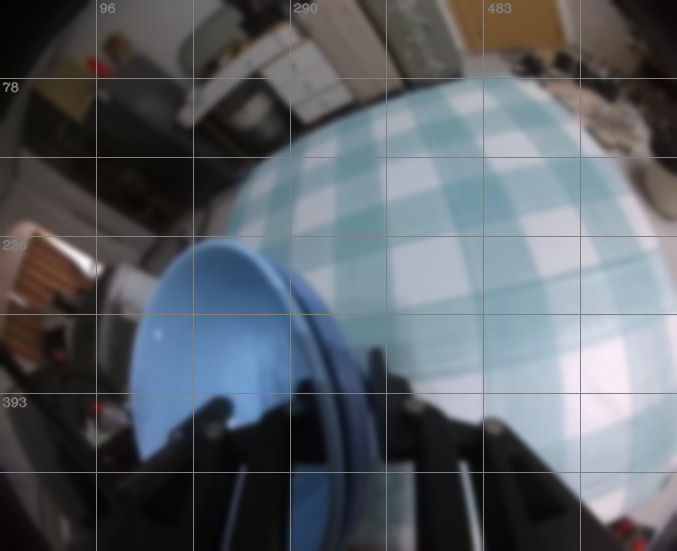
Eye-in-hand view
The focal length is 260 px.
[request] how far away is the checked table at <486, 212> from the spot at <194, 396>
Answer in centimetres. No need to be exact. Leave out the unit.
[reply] 32
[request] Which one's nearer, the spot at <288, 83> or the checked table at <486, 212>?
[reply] checked table at <486, 212>
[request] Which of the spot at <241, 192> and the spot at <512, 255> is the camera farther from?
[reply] spot at <241, 192>
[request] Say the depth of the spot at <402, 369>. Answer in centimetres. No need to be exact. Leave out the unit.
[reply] 24
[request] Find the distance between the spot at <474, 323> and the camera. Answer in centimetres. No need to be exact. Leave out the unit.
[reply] 22
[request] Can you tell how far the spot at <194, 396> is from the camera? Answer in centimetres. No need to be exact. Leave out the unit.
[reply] 16
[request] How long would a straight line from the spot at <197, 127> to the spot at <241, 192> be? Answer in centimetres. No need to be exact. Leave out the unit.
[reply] 148
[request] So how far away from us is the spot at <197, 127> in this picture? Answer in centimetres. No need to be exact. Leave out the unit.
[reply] 134
